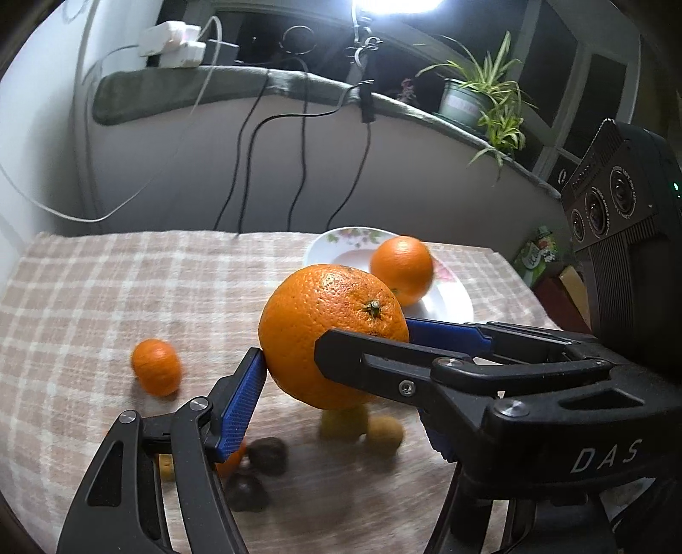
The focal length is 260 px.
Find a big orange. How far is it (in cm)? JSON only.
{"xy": [403, 262], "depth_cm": 22.3}
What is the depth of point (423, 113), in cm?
37.6
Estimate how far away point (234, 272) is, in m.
0.24
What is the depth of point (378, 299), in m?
0.11
